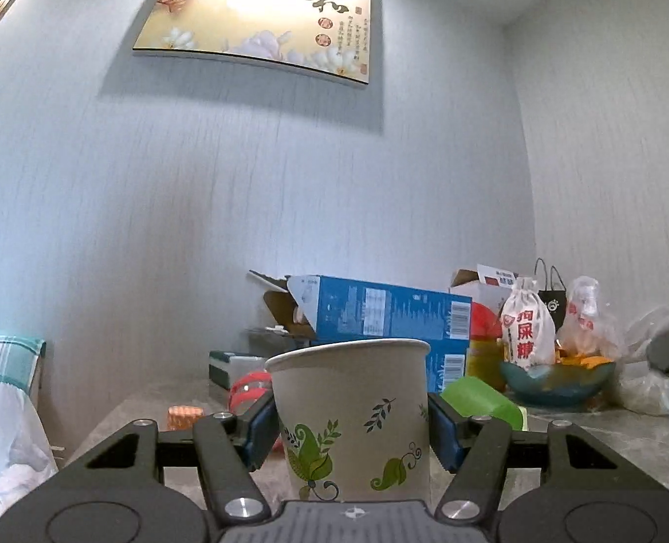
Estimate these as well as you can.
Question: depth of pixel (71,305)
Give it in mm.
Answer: 661

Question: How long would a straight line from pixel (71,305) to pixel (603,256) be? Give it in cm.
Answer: 140.9

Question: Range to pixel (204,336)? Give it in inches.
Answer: 30.0

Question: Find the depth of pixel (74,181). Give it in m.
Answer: 0.698

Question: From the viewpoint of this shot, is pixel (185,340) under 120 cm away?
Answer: Yes

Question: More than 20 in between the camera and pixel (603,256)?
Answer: Yes

